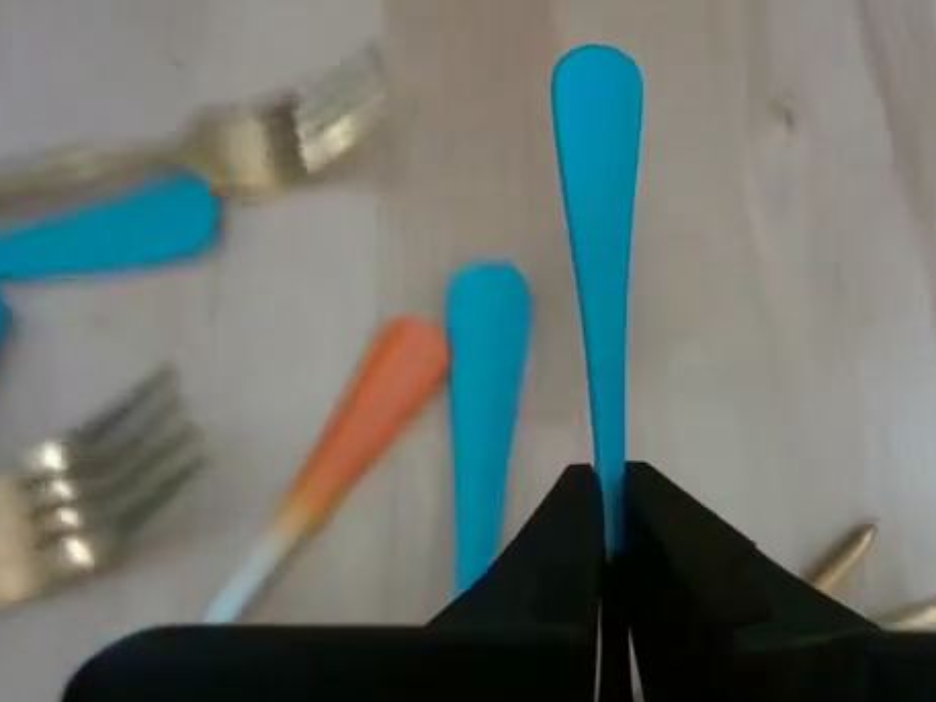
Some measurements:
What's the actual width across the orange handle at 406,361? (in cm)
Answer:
approx. 1.4 centimetres
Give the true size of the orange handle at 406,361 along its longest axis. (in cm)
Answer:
approx. 5.0 centimetres
